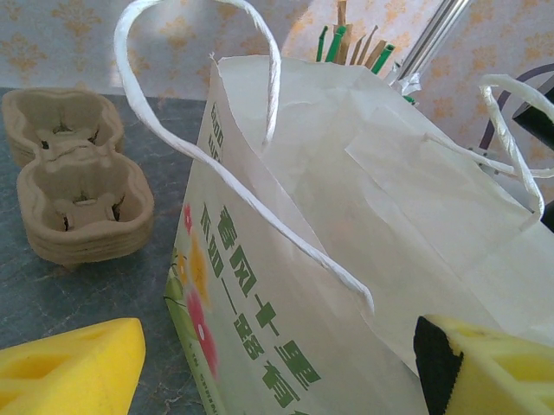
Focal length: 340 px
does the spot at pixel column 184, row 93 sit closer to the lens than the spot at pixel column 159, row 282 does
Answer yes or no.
No
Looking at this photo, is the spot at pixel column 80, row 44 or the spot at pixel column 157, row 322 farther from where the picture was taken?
It would be the spot at pixel column 80, row 44.
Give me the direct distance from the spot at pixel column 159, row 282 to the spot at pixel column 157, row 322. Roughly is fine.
Somewhere around 45 mm.
